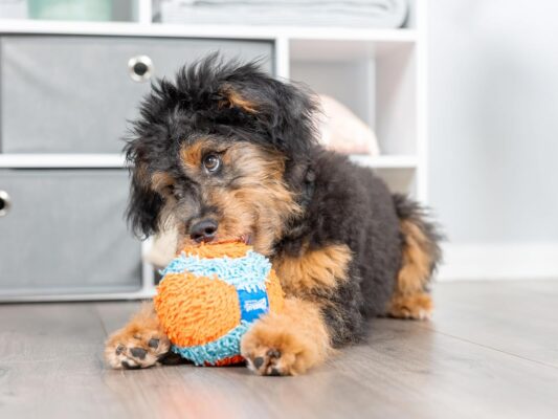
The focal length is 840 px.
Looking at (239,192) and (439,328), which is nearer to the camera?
(239,192)

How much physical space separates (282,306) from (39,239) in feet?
5.09

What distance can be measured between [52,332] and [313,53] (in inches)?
70.2

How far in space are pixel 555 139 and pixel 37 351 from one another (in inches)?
114

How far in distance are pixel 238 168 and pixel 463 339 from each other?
0.76 m

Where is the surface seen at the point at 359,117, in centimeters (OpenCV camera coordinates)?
(38, -43, 390)

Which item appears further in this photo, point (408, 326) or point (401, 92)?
point (401, 92)

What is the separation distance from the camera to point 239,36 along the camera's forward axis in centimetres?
324

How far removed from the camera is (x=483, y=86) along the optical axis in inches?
158

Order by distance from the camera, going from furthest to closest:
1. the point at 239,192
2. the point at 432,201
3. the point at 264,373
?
the point at 432,201, the point at 239,192, the point at 264,373

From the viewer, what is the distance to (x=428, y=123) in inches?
157

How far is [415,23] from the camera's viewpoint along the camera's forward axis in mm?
3405

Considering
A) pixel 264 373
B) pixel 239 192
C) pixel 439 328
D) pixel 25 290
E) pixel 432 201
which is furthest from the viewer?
pixel 432 201

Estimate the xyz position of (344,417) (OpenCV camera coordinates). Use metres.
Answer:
(0.11, 0.34, 1.36)

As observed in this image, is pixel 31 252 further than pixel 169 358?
Yes

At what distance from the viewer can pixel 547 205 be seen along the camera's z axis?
162 inches

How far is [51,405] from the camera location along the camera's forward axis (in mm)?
1488

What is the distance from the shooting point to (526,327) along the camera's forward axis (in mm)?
2419

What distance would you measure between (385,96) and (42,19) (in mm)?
1479

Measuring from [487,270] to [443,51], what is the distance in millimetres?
1061

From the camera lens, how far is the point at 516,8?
404 centimetres

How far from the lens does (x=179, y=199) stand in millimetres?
2030

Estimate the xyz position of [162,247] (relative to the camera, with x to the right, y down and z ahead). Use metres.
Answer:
(-0.43, 0.14, 3.13)
